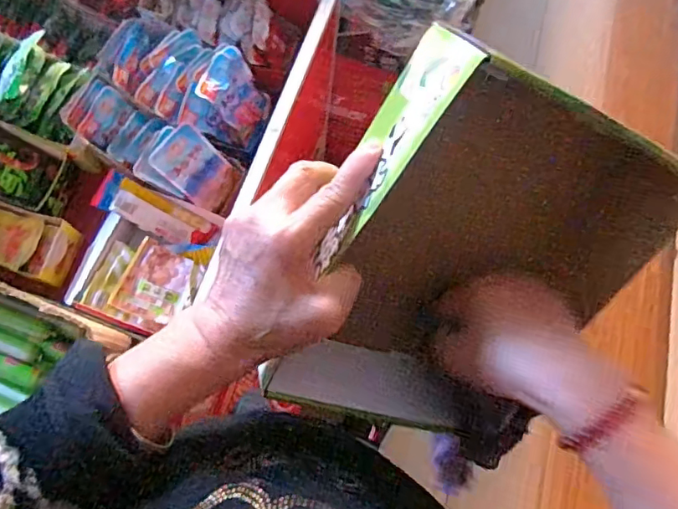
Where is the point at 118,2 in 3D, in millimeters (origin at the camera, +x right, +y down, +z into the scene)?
(-290, -329, 653)

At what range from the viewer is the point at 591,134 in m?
0.343

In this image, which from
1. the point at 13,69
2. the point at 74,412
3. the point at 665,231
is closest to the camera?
the point at 74,412

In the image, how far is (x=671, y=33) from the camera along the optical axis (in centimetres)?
163.9

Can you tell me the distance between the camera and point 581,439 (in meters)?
0.279

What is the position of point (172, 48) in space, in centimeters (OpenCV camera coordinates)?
(-21.1, -26.1, 63.9)

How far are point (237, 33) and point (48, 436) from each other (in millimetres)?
550

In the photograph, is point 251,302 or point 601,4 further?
point 601,4

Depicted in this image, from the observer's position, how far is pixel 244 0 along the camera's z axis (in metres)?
0.668

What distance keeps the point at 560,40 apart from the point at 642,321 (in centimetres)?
89.8

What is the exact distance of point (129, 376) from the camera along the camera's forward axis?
281 mm

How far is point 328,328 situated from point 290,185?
3.26 inches

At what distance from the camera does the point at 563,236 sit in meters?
0.361

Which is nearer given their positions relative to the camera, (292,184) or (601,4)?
(292,184)

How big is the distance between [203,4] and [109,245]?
0.335 m

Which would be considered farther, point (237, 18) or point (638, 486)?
point (237, 18)

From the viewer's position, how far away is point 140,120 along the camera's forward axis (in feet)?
2.144

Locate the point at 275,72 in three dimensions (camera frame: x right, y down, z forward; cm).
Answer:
(-8.5, -23.9, 67.4)

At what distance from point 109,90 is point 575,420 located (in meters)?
0.588

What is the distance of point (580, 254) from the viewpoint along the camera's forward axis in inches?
14.06

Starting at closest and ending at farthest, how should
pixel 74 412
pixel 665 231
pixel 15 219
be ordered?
1. pixel 74 412
2. pixel 665 231
3. pixel 15 219

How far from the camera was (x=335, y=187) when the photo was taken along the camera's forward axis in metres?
0.283

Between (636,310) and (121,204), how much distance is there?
1222 mm
